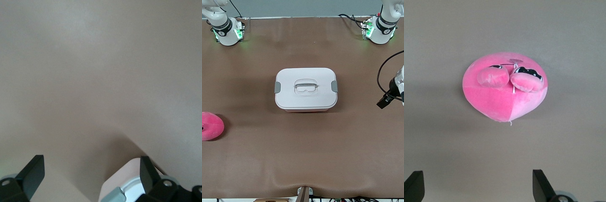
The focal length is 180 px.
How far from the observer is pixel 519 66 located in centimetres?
33.3

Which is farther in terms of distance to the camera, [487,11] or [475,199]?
[475,199]

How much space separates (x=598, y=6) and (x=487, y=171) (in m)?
0.51

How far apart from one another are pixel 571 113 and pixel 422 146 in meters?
0.42

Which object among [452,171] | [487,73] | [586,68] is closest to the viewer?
[487,73]

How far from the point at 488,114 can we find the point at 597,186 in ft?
1.30

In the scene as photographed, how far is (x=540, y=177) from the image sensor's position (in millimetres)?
134

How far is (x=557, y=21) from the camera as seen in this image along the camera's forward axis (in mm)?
463

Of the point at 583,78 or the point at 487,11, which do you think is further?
the point at 583,78

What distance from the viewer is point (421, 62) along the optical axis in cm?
47.0

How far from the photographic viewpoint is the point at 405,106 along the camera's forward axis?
48.6 centimetres

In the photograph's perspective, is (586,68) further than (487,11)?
Yes

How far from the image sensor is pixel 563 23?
18.28 inches

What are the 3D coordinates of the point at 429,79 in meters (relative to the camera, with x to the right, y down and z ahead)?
(-0.200, -0.057, 0.477)

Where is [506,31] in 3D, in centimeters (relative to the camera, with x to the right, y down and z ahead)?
(0.4, -17.3, 46.3)

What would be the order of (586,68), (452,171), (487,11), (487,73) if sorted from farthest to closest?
1. (452,171)
2. (586,68)
3. (487,11)
4. (487,73)

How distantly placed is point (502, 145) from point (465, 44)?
0.29 m

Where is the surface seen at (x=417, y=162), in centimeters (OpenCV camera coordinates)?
(-25.6, 18.1, 51.3)

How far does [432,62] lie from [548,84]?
307 mm

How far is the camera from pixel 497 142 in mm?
510

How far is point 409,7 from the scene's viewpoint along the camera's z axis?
44.7cm

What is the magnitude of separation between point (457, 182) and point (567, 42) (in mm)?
489

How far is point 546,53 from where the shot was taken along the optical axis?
18.70 inches
